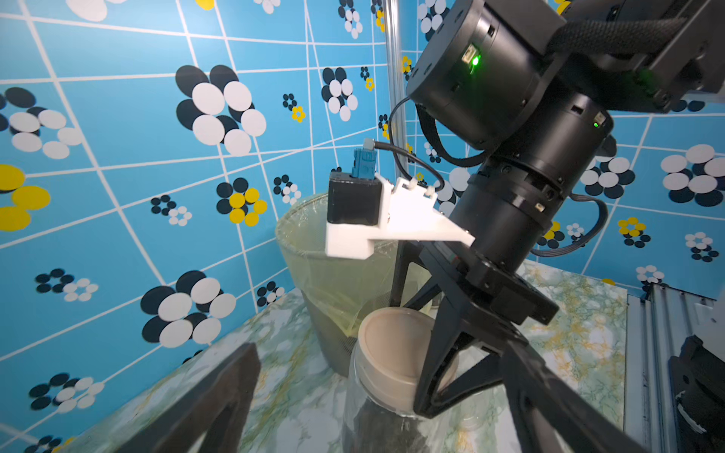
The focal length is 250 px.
Prompt: Does the camera see the jar at pixel 363,396 from a shorter distance than point 195,255?
Response: yes

